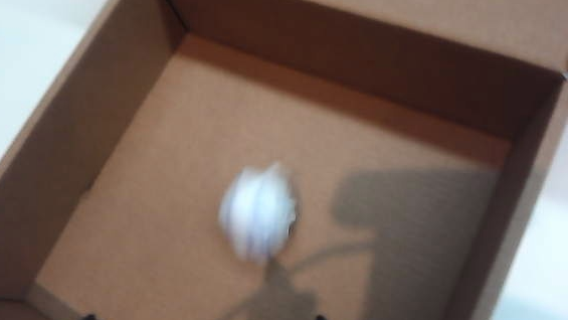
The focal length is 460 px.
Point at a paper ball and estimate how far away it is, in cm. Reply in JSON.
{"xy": [258, 202], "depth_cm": 20.6}
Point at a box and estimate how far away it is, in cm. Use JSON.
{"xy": [379, 56], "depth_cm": 21.6}
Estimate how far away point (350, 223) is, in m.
0.225
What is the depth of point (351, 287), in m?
0.215
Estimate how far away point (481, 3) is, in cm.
18.2
